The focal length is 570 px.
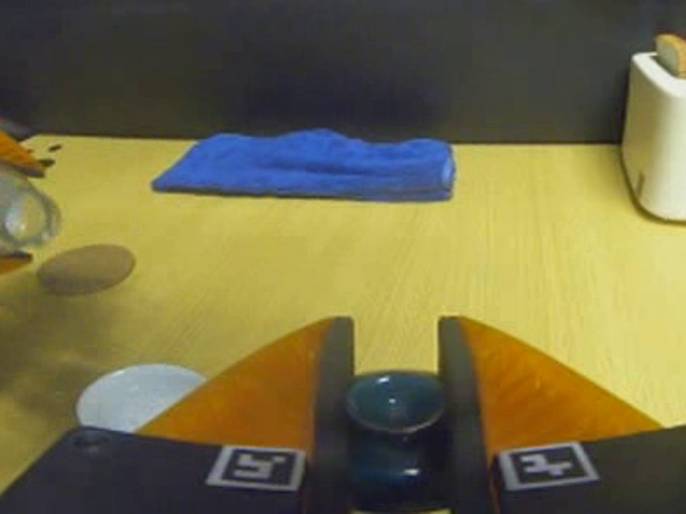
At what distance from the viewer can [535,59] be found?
1.877 ft

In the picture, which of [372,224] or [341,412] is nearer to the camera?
[341,412]

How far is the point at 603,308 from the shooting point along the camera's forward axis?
0.397 meters

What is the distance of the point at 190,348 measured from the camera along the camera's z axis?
424 millimetres

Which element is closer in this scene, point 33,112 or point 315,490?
point 315,490

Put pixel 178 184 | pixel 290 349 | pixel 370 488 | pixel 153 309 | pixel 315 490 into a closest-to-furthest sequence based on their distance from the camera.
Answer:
pixel 315 490 → pixel 370 488 → pixel 290 349 → pixel 153 309 → pixel 178 184

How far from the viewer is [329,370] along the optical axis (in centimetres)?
12.4

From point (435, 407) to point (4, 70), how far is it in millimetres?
929

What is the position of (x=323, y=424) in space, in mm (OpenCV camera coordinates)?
(-4, 37, 102)

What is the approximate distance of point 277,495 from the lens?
7.5 centimetres

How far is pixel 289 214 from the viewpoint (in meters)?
0.600

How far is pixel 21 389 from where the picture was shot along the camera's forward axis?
1.269 feet

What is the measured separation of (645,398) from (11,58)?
945 millimetres

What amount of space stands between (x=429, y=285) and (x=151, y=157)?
493mm

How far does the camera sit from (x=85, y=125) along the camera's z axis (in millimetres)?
799

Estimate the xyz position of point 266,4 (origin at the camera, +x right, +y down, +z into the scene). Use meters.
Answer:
(-0.097, -0.334, 0.590)

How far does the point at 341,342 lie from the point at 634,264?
0.385 meters
